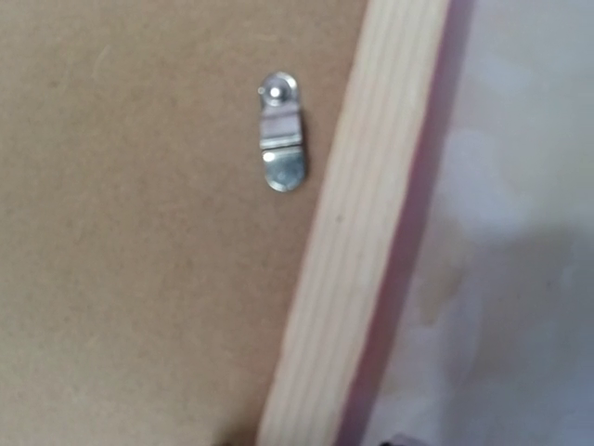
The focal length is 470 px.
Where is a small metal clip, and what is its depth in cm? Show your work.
Location: (281, 135)
Edges: (275, 72), (286, 191)
Apparent span = sqrt((286 - 275)^2 + (191 - 72)^2) = 120 px
True span ≈ 2.5 cm
Distance from the camera = focal length * true span / apparent span = 470 * 2.5 / 120 = 9.8 cm
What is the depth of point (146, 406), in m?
0.101
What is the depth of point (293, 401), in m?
0.089
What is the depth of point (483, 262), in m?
0.086
